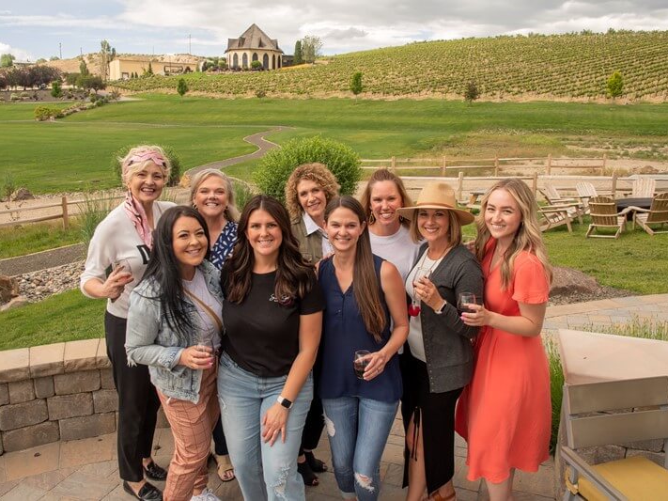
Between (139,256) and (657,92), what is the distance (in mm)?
58013

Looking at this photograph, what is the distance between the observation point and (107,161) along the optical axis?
28.1 meters

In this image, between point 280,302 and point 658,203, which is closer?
point 280,302

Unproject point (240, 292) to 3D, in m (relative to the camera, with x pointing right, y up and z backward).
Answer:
(-0.48, -0.22, -2.84)

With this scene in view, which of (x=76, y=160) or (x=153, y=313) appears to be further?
(x=76, y=160)

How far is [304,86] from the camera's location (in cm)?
6971

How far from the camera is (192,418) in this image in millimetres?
2994

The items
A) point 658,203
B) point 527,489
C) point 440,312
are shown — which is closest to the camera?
point 440,312

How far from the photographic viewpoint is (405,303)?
298 cm

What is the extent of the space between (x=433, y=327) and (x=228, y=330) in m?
1.10

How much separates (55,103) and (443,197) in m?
84.8

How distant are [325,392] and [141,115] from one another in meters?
57.9

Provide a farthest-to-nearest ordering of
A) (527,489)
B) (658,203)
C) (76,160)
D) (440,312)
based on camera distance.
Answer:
(76,160), (658,203), (527,489), (440,312)

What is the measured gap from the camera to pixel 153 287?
2820mm

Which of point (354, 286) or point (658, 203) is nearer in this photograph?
point (354, 286)

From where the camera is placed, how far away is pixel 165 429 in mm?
4124

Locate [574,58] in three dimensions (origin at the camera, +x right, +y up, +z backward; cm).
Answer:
(3080, 2455, -7034)

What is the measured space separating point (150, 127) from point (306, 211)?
45353 mm

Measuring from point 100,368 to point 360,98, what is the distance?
57.5 metres

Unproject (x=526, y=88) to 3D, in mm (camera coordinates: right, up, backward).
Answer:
(19969, 16762, -56889)

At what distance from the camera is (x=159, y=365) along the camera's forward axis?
2.84 metres

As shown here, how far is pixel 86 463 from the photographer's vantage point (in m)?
3.69

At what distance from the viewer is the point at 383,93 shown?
59.2 m
